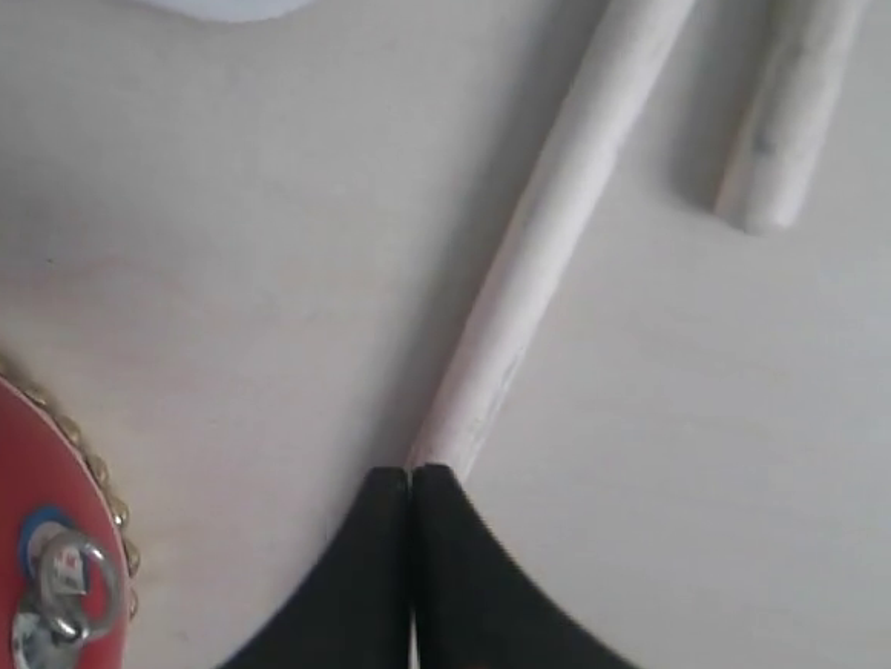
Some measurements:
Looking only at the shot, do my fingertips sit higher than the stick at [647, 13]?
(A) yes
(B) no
B
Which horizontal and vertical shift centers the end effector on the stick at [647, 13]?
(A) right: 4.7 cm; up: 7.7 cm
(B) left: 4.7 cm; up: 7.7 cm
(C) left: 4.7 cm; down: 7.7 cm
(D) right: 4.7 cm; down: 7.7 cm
A
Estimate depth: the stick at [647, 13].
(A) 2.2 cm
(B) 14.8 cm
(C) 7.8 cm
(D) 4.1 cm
B
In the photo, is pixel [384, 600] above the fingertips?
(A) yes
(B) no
B
